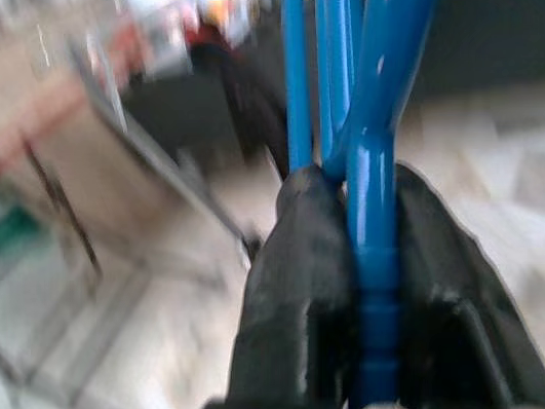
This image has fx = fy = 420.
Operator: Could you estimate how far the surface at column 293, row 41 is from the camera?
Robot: 4.9 inches.
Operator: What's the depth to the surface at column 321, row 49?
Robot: 3.9 inches.
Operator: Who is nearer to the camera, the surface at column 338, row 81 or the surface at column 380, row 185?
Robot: The surface at column 380, row 185.
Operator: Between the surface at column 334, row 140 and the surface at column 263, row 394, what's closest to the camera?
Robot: The surface at column 263, row 394.
